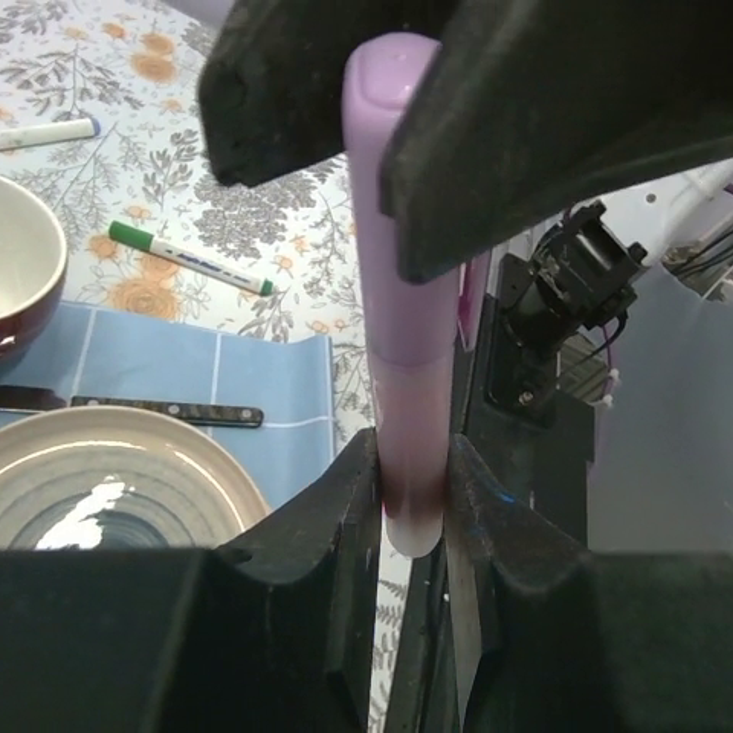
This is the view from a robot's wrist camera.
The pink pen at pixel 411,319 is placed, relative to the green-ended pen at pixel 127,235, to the right in this shot.
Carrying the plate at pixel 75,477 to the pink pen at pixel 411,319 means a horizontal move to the right in the frame.
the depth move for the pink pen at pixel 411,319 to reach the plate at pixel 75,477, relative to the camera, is farther
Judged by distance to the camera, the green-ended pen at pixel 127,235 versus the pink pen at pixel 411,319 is farther.
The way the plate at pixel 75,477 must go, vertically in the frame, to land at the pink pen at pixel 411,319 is up.
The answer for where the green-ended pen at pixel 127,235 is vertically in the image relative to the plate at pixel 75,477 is up.
